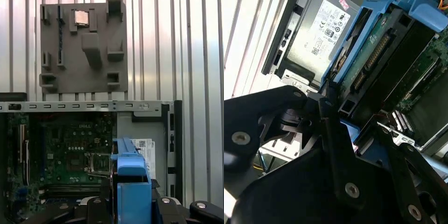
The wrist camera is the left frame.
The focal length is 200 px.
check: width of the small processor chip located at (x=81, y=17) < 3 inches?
Yes
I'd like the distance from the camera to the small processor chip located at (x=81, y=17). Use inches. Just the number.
18.2
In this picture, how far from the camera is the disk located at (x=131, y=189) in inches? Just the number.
4.7
